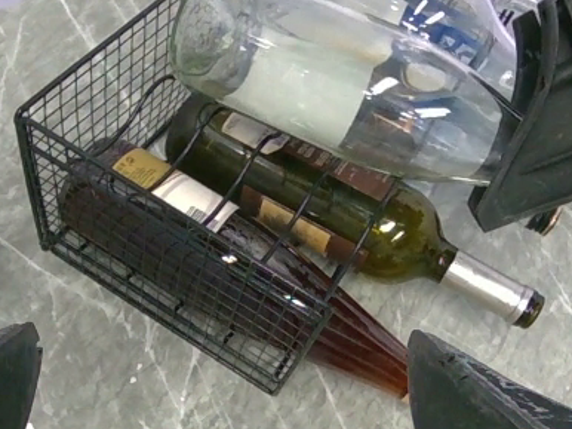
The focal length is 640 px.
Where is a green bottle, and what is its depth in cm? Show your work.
Position in the image: (360, 196)
Edges: (167, 132), (543, 298)
Size in the image = √((543 - 167)² + (298 - 132)²) = 411 px
Actual size ≈ 29.1 cm
Distance from the camera = focal length × actual size / size in the image = 640 × 29.1 / 411 = 45.3 cm
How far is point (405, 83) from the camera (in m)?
0.358
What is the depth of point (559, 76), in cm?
31.9
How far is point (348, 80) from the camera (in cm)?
36.9
